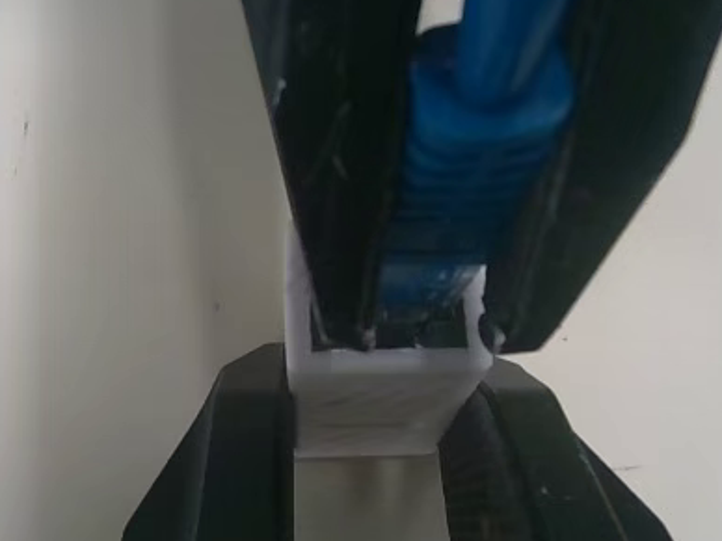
Is the blue boot near column 477, row 160 set back farther from the camera than the white coupler near column 384, row 408? No.
What depth would a depth sensor at the camera report for the surface at column 380, row 424? Answer in a sentence. From where the picture was taken, the surface at column 380, row 424 is about 3.4 inches away.
Could you work out the distance between the white coupler near column 384, row 408 and the surface at column 106, row 43? Answer in a sentence. The white coupler near column 384, row 408 and the surface at column 106, row 43 are 3.2 inches apart.
Measured from the camera, is the surface at column 408, row 408 farther than the surface at column 106, row 43? No.
Please tell me the depth of the surface at column 34, row 328 as seen from the camera. Answer in a sentence. The camera is separated from the surface at column 34, row 328 by 4.1 inches.
If I'm looking through this camera, how far away is the surface at column 363, row 482? Answer in a sentence. Seen from the camera, the surface at column 363, row 482 lies at a depth of 3.8 inches.
